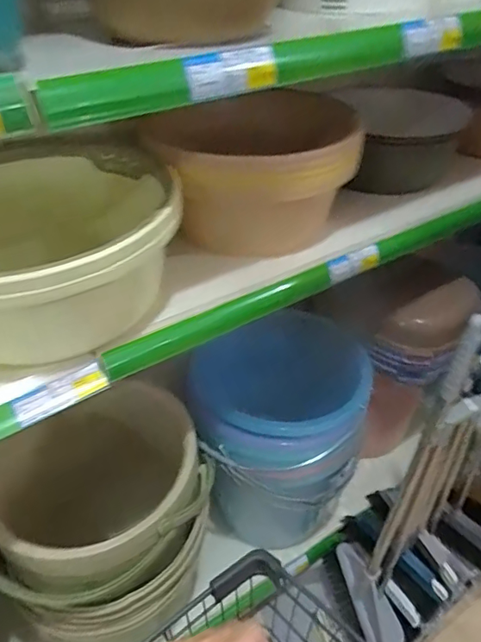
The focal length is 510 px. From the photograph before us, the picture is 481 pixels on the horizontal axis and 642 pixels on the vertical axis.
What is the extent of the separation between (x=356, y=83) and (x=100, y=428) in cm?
84.3

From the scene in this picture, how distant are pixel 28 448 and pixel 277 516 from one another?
62.4 centimetres

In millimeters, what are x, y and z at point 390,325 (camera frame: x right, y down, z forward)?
(316, 10, 1076)

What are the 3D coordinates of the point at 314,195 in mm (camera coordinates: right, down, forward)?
(107, -181, 735)

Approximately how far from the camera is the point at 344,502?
1.329m

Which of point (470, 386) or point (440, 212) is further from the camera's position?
point (440, 212)

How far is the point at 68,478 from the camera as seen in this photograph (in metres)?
1.088

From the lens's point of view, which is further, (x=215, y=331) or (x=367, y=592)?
(x=367, y=592)

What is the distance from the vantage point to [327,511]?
51.22 inches

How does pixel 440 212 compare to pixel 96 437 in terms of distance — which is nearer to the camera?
pixel 440 212

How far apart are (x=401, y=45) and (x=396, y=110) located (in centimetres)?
42.6

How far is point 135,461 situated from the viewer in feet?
3.684

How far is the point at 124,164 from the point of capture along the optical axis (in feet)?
2.547

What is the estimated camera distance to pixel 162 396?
1.096m

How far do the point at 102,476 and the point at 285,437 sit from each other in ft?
1.454

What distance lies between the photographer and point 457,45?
604mm

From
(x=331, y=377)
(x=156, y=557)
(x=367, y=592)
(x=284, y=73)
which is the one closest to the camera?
(x=284, y=73)

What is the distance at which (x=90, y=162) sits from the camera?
773 mm

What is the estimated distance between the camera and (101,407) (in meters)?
1.080

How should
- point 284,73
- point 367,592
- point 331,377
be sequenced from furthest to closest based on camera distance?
point 331,377, point 367,592, point 284,73

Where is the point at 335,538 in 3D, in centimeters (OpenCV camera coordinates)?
(23.7, 54.1, 126.4)

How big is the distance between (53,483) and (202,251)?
0.634 m

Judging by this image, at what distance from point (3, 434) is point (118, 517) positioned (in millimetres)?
656
